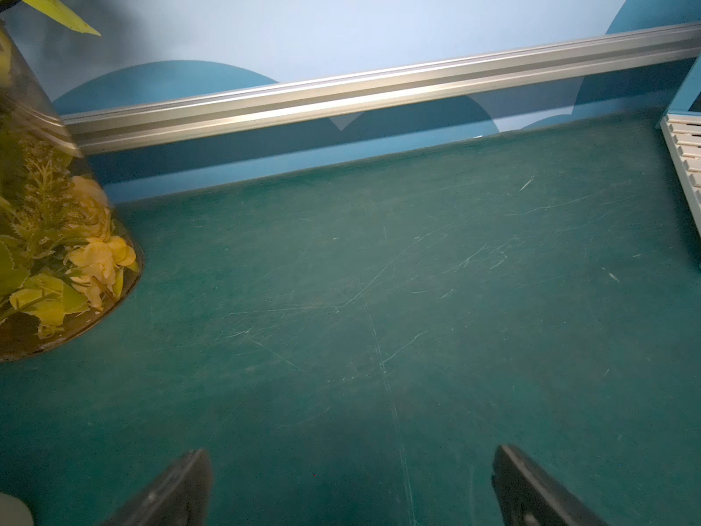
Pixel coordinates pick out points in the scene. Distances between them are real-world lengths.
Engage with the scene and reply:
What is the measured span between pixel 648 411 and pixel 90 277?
0.373m

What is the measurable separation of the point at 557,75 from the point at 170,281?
1.547 ft

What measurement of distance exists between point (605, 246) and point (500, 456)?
0.789 feet

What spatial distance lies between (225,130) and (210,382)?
9.56 inches

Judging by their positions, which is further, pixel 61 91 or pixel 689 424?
pixel 61 91

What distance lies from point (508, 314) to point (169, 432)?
9.02 inches

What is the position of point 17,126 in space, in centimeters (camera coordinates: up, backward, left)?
(7.8, -18.5, 20.2)

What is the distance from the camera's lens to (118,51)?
298mm

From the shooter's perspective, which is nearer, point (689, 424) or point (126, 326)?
point (689, 424)

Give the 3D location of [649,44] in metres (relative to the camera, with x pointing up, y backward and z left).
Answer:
(0.239, -0.355, -0.351)

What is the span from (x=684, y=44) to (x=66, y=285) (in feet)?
2.197

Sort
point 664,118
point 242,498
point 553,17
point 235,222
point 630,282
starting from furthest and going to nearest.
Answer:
point 553,17 > point 664,118 > point 235,222 > point 630,282 > point 242,498

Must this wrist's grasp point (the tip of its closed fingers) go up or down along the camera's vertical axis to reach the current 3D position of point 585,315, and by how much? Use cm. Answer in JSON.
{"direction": "up", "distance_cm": 2.1}

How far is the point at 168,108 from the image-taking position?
303 mm

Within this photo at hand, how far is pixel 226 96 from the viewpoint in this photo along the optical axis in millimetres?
312

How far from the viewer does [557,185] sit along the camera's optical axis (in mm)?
303

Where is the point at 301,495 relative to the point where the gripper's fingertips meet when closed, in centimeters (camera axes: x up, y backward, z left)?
(-5.5, -5.2, 2.6)

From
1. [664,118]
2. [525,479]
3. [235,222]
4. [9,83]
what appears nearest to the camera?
[525,479]

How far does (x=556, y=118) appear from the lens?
408 mm

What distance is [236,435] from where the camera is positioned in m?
0.166

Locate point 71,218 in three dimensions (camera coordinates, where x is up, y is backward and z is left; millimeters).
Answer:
(29, -213, 198)

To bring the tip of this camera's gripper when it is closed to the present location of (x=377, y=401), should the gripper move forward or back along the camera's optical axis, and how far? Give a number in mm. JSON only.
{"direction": "forward", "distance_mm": 80}

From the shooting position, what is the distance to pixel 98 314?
0.755 ft

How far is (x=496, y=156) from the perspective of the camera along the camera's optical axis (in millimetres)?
346

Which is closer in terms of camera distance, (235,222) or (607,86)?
(235,222)

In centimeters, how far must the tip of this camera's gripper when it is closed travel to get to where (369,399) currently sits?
8.5

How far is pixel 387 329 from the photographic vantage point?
0.671ft
